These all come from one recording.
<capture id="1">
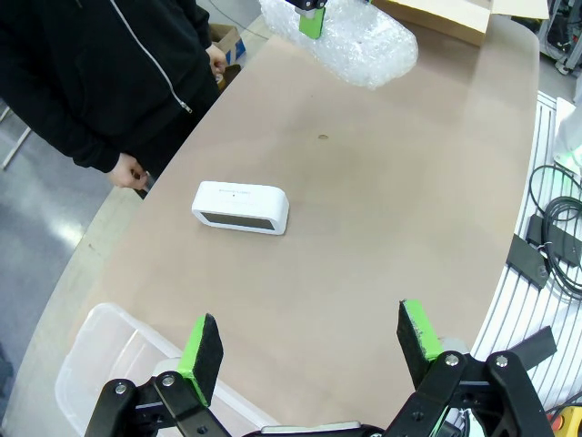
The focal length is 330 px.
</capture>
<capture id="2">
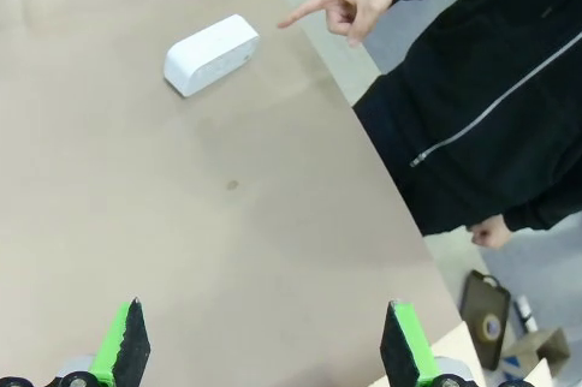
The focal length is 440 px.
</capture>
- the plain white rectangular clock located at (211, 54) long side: 5.7 inches
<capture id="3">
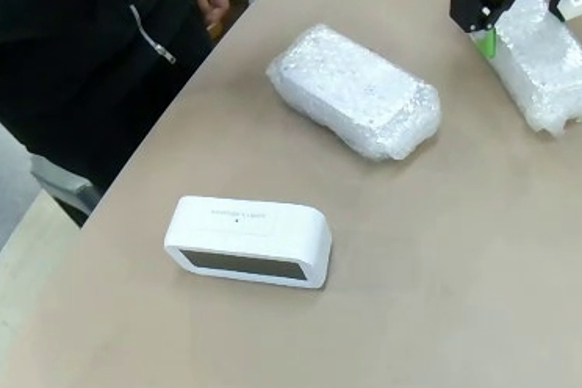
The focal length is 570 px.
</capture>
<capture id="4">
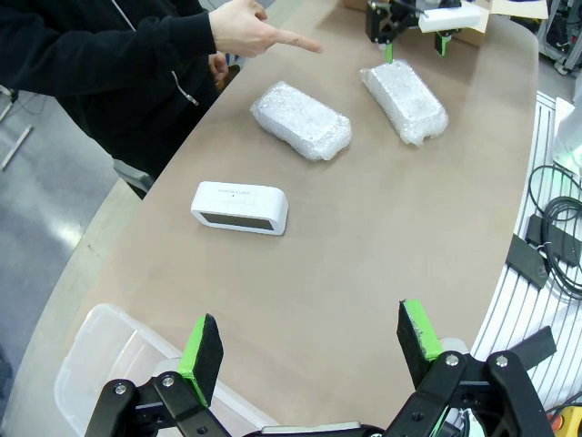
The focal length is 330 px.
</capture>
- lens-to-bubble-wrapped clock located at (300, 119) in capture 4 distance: 20.0 inches
